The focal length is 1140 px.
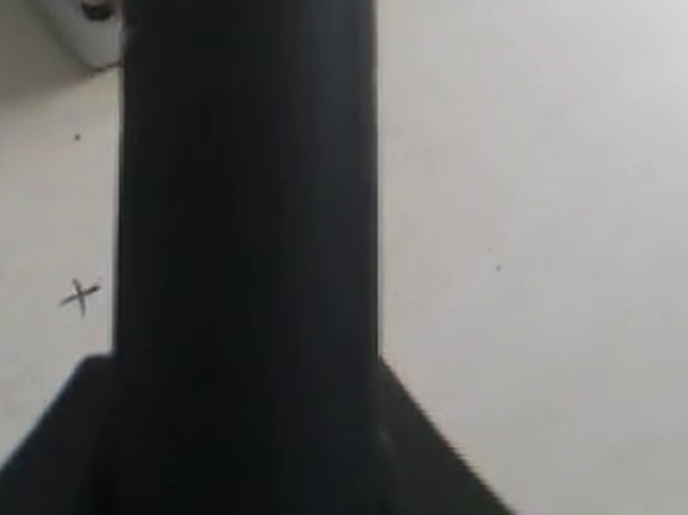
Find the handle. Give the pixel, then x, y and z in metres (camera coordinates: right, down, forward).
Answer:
(255, 61), at (-0.006, -0.013, 0.077)

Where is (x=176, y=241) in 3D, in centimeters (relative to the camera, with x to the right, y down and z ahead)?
(-1.1, -0.1, 7.8)

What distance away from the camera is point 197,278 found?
0.077 m

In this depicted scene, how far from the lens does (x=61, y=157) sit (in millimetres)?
299

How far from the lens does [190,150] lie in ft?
0.253

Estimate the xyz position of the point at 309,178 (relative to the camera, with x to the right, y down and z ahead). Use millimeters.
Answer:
(-2, -5, 78)

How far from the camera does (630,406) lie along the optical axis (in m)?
0.318

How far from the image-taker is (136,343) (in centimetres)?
7.9

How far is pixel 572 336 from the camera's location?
1.051ft

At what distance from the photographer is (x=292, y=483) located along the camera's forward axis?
78 millimetres

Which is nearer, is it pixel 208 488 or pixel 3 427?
pixel 208 488

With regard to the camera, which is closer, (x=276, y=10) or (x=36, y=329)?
(x=276, y=10)

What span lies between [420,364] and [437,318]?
0.045 feet

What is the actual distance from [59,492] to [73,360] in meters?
0.204

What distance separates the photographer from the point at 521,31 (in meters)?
0.348

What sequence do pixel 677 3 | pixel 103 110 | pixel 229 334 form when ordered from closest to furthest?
pixel 229 334 → pixel 103 110 → pixel 677 3

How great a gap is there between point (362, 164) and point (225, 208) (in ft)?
0.036

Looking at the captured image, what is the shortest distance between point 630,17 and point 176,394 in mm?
310
